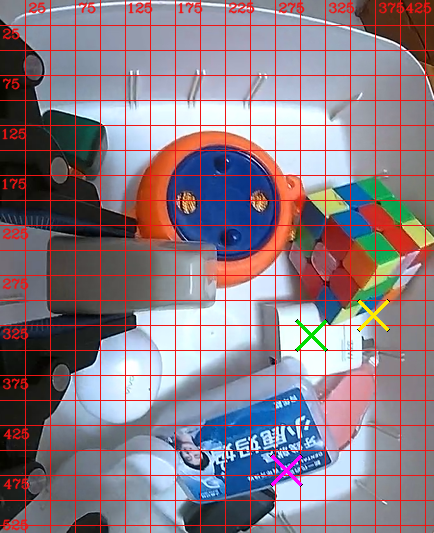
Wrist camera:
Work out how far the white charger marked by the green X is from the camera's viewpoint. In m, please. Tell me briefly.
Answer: Roughly 0.184 metres from the viewpoint.
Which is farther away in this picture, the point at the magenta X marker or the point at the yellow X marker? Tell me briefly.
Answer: The point at the yellow X marker is more distant.
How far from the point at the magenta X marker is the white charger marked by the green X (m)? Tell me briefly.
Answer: Looks like 0.075 metres.
